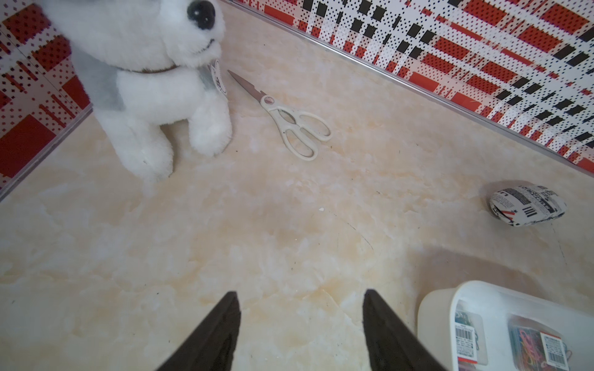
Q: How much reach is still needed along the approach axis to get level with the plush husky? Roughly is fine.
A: 11 centimeters
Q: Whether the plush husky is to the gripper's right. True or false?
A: false
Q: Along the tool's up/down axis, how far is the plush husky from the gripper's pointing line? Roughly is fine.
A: up by 10 centimeters
